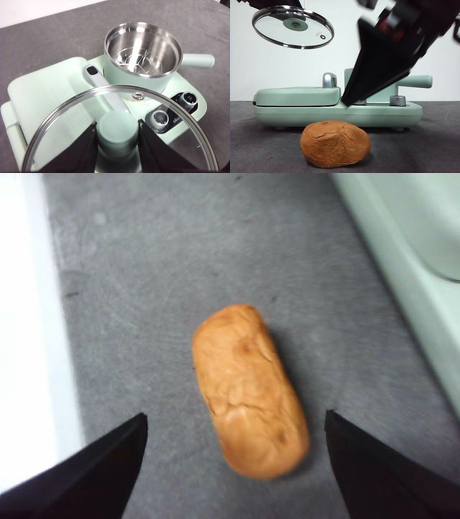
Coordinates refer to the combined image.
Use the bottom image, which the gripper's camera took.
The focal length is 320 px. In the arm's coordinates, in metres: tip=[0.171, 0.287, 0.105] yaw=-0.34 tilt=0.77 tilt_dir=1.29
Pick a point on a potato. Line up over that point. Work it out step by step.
Potato: pixel (247, 390)
Where the gripper would land: (240, 434)
Error right in the image ≈ 0.004 m
Error up in the image ≈ 0.019 m
Image right, in the arm's axes = (cos(yaw), sin(yaw)) = (cos(-0.34), sin(-0.34)) = (0.943, -0.333)
Image up, in the arm's axes = (-sin(yaw), cos(yaw)) = (0.333, 0.943)
Move = error right × image right + error up × image up = 0.004 × (0.943, -0.333) + 0.019 × (0.333, 0.943) = (0.010, 0.017) m
Goal = tip + move = (0.171, 0.287) + (0.010, 0.017) = (0.181, 0.304) m
Length of the move = √(0.010² + 0.017²) = 0.01972 m
Lined up before the move (within 0.02 m)? 0.01972 < 0.02, so yes
